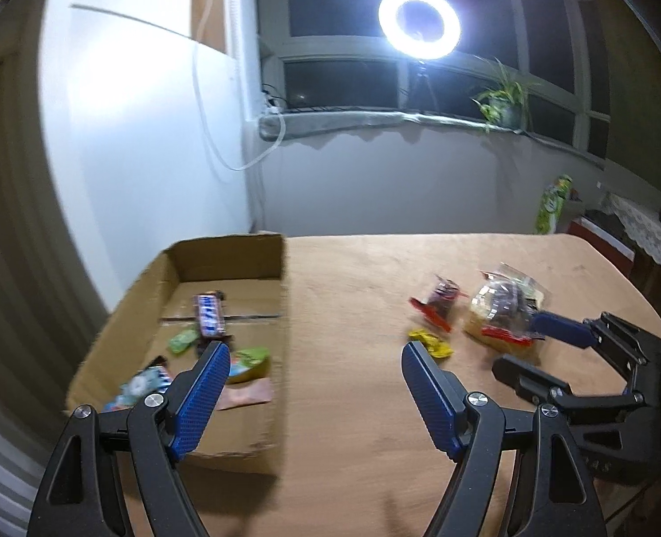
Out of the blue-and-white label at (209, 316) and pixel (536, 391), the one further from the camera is the blue-and-white label at (209, 316).
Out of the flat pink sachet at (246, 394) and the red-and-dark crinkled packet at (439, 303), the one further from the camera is the red-and-dark crinkled packet.
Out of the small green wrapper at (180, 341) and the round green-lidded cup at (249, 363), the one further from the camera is the small green wrapper.
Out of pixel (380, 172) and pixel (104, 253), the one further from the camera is pixel (380, 172).
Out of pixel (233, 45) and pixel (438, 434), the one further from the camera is pixel (233, 45).
